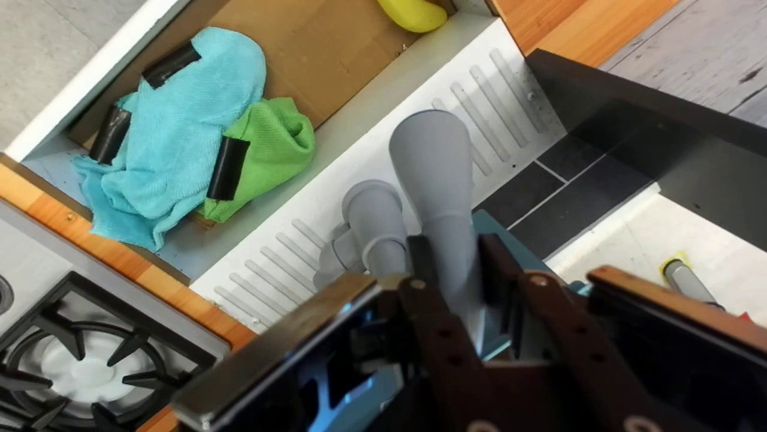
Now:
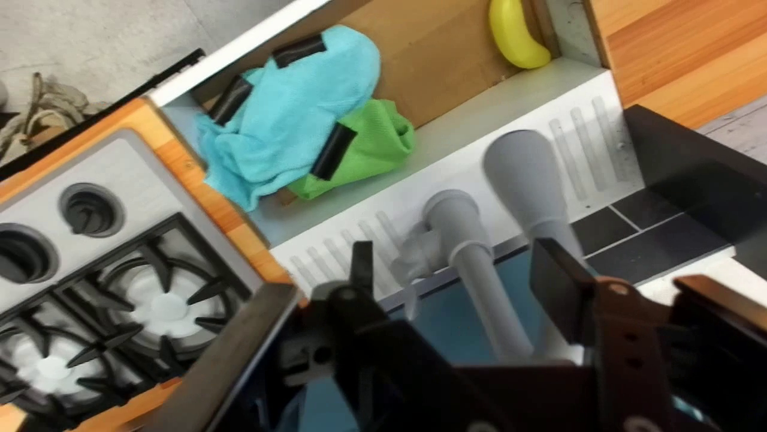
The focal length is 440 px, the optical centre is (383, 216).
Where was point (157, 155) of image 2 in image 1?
[30, 216]
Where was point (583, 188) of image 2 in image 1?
[503, 147]
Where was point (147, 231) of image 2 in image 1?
[41, 300]
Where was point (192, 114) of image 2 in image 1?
[68, 159]
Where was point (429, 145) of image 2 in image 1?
[337, 135]
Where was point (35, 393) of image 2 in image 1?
out of view
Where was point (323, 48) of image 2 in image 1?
[197, 56]
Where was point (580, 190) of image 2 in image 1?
[501, 150]
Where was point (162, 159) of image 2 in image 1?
[37, 219]
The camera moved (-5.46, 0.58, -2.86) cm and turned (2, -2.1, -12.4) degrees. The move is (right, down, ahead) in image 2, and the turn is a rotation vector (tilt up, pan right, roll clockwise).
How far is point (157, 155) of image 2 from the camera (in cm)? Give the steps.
Same point in image 1: (30, 216)
Lens distortion: small
With the camera's turn undone = (30, 216) rotated by (-2, 2.1, 12.4) degrees = (63, 159)
Parallax in x = 63 − 157 = -94 px
Pixels from centre = 63 − 383 = -320 px
Depth = (focal length × move right − pixels from centre × move ahead) / parallax = (440 × (-5.46) − (-320) × (-2.86)) / (-94) = (-2402.4 − 915.2) / (-94) = -3317.6 / (-94) = 35.3 cm
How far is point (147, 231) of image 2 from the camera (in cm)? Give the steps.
Same point in image 1: (41, 300)
Lens distortion: small
With the camera's turn undone = (41, 300) rotated by (-2, 2.1, 12.4) degrees = (53, 241)
Parallax in x = 53 − 147 = -94 px
Pixels from centre = 53 − 383 = -330 px
Depth = (focal length × move right − pixels from centre × move ahead) / parallax = (440 × (-5.46) − (-330) × (-2.86)) / (-94) = (-2402.4 − 943.8) / (-94) = -3346.2 / (-94) = 35.6 cm
